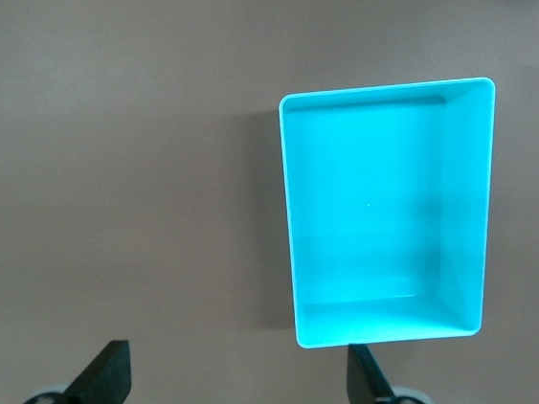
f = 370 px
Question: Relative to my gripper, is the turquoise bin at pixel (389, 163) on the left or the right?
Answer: right

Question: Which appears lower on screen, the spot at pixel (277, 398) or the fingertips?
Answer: the spot at pixel (277, 398)

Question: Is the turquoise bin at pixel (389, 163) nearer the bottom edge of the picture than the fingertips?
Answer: no

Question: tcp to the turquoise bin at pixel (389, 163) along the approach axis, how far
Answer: around 37.8 centimeters

